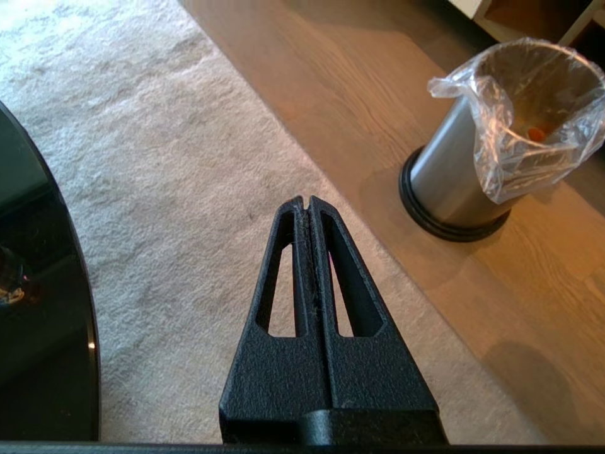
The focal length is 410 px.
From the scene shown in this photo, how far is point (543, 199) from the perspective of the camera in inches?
35.86

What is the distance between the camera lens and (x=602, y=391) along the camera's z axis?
2.484 ft

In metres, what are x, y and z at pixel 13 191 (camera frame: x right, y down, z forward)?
(-0.253, -0.031, 0.342)

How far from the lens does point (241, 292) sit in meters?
0.76

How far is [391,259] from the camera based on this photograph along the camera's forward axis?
32.29 inches

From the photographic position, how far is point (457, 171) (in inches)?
28.62

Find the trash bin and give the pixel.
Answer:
[471,183]

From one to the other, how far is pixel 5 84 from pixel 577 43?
121.9 centimetres

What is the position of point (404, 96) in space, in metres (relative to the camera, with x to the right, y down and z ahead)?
(0.241, -0.310, 1.008)

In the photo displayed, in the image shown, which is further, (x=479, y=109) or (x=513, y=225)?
(x=513, y=225)

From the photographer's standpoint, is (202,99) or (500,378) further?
(202,99)

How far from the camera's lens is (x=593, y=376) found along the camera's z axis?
766 millimetres

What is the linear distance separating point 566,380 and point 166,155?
0.88m

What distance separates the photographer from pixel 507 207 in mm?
776

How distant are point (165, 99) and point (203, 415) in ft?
2.23

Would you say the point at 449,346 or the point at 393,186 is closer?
the point at 449,346

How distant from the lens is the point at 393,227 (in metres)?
0.85

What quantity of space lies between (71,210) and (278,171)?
0.43 m
